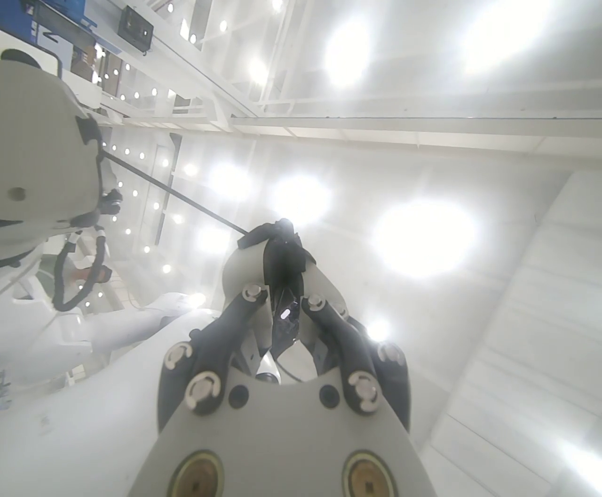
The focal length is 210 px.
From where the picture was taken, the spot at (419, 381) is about 2.14 meters away.
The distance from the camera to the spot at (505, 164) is 1.85 meters.
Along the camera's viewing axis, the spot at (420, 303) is 2.21 meters out.
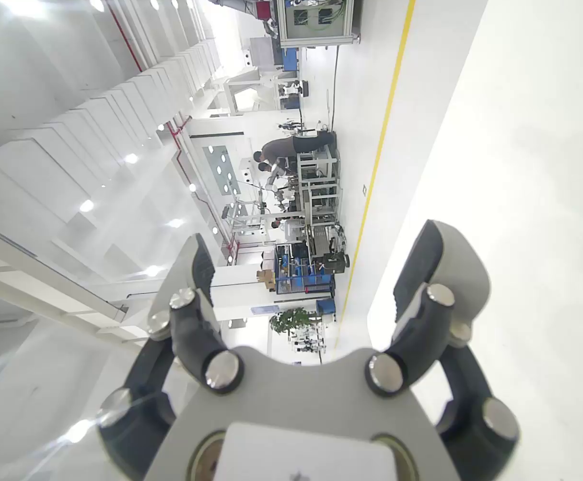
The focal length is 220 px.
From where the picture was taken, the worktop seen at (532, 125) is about 0.17 meters away.
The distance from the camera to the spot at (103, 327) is 5.05 meters.
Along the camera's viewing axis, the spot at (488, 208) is 0.23 meters out.
